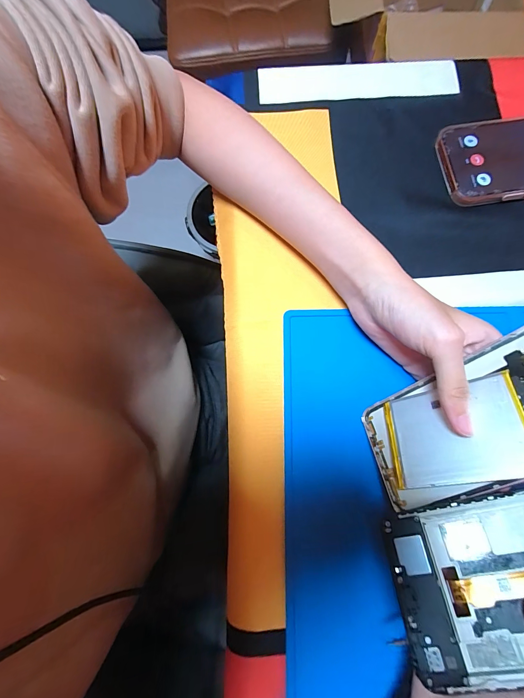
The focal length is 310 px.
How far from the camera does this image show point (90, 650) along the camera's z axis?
0.258 meters

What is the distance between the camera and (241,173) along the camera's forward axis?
9.45 inches

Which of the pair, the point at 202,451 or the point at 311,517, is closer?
the point at 311,517

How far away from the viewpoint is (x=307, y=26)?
768 millimetres

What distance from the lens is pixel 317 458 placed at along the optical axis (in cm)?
25.6

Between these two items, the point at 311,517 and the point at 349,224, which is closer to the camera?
the point at 349,224

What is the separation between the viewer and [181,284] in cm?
49.8

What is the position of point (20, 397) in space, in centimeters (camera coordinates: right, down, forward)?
(-14.5, 2.7, 21.5)

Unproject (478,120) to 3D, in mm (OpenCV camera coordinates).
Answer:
(209, -220, 255)

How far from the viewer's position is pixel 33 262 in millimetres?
216

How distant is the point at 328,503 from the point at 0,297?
26.2cm

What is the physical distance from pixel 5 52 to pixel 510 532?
1.137ft

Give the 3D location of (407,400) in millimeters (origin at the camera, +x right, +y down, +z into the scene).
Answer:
(106, 35, 209)

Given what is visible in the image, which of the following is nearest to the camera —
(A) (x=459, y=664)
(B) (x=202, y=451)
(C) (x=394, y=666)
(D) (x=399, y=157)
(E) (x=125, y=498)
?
(A) (x=459, y=664)

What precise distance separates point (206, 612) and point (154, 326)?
1.487 ft

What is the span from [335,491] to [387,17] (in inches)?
31.53

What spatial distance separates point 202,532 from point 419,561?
346 millimetres

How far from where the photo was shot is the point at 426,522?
0.532 feet

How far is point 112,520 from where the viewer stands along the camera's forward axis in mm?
312

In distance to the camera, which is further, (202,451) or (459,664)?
(202,451)

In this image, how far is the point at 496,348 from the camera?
0.578 ft

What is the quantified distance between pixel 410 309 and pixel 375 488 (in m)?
0.141

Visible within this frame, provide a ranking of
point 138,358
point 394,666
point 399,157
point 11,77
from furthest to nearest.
point 138,358 → point 399,157 → point 394,666 → point 11,77
